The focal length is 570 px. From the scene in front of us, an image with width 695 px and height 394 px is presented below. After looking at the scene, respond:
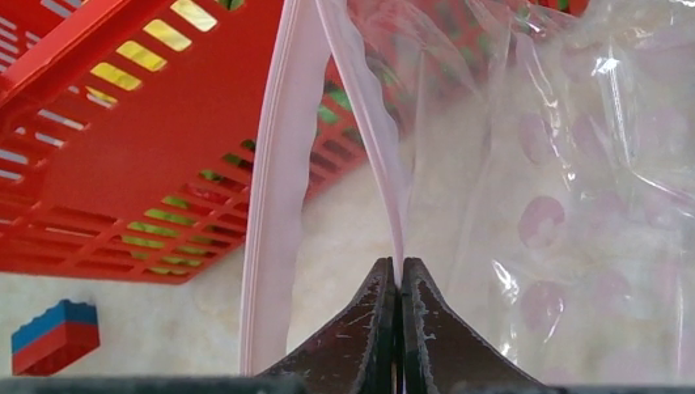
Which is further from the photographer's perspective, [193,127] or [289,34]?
[193,127]

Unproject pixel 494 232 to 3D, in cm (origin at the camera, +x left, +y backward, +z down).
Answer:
(-8.5, -31.9, 2.0)

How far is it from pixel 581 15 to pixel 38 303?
539 millimetres

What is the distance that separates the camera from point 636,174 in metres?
0.29

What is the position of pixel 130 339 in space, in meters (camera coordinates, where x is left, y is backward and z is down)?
(0.177, -0.493, 0.118)

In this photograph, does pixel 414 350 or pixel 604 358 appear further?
pixel 604 358

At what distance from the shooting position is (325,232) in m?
0.43

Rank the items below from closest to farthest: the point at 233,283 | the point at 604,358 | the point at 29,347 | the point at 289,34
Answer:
the point at 289,34 → the point at 604,358 → the point at 233,283 → the point at 29,347

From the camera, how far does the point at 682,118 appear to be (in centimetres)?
29.2

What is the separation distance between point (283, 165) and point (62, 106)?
0.535 ft

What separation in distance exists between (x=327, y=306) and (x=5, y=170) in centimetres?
20.9

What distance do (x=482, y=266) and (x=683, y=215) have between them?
11.2cm

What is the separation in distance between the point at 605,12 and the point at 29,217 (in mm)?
367

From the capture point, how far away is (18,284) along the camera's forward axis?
59.3cm

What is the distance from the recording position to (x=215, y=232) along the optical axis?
0.42 meters

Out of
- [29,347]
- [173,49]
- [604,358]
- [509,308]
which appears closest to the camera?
[173,49]

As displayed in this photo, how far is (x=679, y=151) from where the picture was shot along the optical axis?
0.29m

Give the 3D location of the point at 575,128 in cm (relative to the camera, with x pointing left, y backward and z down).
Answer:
(-13.3, -31.7, -4.0)

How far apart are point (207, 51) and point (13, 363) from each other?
375mm

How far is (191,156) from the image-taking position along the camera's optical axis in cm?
33.4

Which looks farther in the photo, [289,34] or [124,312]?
[124,312]

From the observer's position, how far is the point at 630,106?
30.6 centimetres

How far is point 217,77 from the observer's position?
11.36 inches
